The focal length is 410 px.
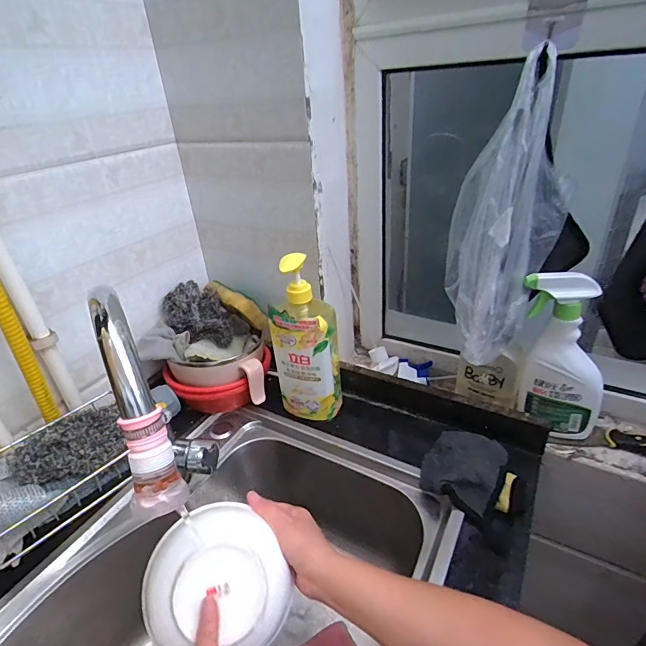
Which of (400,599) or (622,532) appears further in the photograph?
(622,532)

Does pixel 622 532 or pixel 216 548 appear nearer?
pixel 216 548

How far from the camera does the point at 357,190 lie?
656mm

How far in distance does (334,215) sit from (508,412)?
1.272 feet

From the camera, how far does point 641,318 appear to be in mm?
527

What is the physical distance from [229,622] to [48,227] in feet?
1.64

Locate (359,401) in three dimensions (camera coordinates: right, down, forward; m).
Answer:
(0.061, 0.132, 0.692)

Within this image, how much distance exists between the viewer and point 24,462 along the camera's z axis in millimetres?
413

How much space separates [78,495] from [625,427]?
2.334 feet

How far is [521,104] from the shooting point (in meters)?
0.45

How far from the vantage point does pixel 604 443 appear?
1.899 ft

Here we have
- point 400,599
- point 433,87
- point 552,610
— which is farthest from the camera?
point 433,87

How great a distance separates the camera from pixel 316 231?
607 millimetres

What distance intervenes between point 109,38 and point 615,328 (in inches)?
31.00

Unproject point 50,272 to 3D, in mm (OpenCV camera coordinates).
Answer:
(-355, -65, 534)

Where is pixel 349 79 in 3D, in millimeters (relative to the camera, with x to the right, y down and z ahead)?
(37, -343, 577)

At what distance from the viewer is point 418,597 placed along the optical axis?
374 millimetres

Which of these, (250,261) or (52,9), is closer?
(52,9)

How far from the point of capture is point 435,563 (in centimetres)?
46.5

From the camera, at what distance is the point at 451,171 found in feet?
3.39

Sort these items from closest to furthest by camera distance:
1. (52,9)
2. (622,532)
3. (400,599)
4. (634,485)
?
(400,599), (52,9), (634,485), (622,532)

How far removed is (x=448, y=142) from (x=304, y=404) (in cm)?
74.7

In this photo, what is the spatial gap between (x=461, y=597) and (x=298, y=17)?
629 mm
